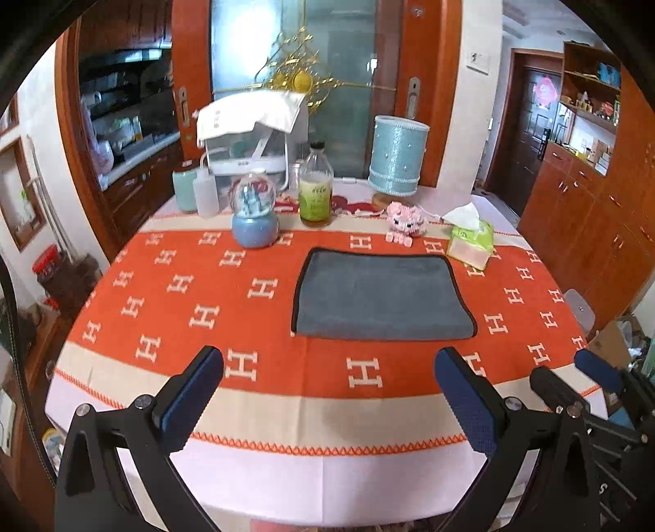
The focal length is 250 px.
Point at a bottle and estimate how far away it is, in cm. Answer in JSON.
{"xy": [317, 174], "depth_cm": 49.2}
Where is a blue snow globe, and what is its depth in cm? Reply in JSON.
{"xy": [256, 228], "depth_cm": 48.2}
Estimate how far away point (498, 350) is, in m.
0.35
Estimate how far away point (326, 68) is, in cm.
58.2
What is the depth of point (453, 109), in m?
0.61
